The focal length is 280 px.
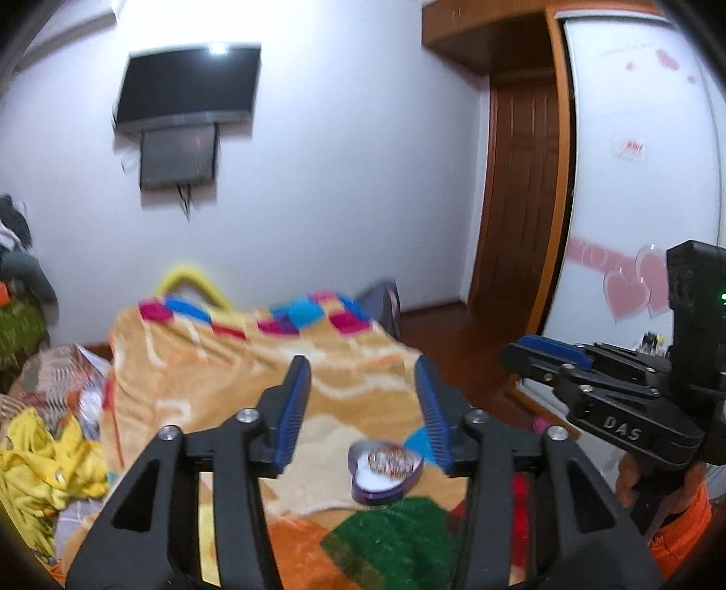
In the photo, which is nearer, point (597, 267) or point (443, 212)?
point (597, 267)

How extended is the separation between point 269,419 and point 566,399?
142mm

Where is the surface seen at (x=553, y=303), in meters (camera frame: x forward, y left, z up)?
(1.040, -0.850, -0.049)

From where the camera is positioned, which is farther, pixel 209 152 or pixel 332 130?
pixel 332 130

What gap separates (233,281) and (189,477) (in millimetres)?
1473

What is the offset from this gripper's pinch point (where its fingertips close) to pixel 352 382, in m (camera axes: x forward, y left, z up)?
(0.378, 0.020, -0.135)

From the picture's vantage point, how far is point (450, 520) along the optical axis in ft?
0.777

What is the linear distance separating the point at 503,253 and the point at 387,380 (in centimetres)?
173.7

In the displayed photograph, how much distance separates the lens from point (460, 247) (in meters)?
2.148

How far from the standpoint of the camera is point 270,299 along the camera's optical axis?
1523mm

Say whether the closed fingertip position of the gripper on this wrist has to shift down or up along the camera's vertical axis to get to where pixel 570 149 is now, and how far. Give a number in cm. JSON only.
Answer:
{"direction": "up", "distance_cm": 62.1}

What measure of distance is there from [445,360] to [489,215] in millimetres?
1172

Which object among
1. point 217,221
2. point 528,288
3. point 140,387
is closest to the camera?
point 140,387

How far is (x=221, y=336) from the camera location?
2.049ft

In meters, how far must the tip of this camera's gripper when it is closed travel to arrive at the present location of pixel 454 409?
0.054

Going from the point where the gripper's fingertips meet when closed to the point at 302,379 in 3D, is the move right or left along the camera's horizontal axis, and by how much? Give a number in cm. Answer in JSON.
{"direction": "left", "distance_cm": 2.6}

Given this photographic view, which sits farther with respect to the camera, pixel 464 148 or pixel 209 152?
pixel 464 148

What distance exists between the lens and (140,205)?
99.1 centimetres

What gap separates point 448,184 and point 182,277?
1.825 m

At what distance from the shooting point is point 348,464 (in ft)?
1.058

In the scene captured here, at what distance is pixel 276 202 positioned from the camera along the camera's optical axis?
4.441 feet

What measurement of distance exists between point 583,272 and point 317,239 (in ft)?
4.454

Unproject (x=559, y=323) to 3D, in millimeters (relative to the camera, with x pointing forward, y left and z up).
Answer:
(1018, -875, -140)

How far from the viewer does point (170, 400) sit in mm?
417

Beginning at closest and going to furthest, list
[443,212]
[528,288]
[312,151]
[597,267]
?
1. [597,267]
2. [312,151]
3. [528,288]
4. [443,212]

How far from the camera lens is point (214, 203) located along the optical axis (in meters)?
1.195

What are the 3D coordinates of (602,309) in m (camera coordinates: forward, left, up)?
(0.817, -0.962, -0.068)
